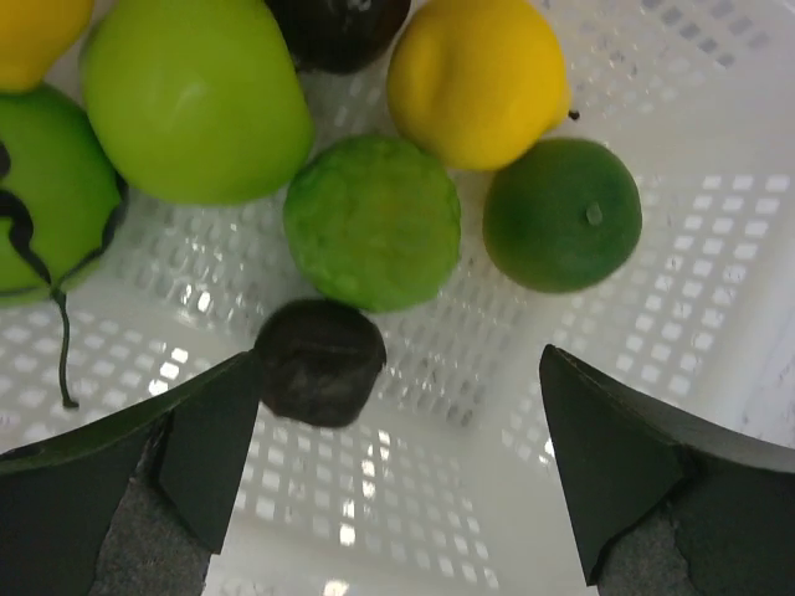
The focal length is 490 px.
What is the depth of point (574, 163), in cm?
20.8
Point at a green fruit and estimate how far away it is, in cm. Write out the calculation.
Position in the image: (370, 210)
Endpoints: (372, 135), (372, 311)
Size in the image = 311 - 135 = 176 px
Physical size: about 6.8 cm
Depth = focal length * physical size / size in the image = 490 * 6.8 / 176 = 18.9 cm
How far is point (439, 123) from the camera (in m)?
0.201
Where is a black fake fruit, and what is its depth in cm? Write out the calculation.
Position in the image: (321, 353)
Endpoints: (255, 345), (376, 378)
Size in the image = sqrt((376 - 255)^2 + (378 - 345)^2) = 125 px
Physical size: about 5.0 cm
Depth = focal length * physical size / size in the image = 490 * 5.0 / 125 = 19.6 cm
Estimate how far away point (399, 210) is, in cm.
17.7
